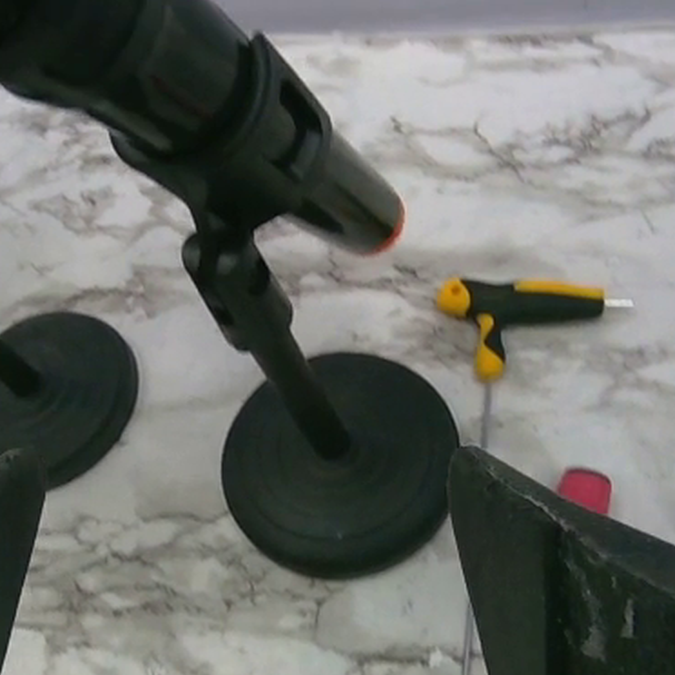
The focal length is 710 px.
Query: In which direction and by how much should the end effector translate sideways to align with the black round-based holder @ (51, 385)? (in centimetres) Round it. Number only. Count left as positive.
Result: 11
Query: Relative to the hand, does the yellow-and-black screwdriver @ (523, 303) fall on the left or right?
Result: right
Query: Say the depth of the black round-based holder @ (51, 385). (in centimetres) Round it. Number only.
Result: 39
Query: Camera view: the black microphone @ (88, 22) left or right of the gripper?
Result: left
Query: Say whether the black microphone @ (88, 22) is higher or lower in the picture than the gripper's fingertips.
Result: higher
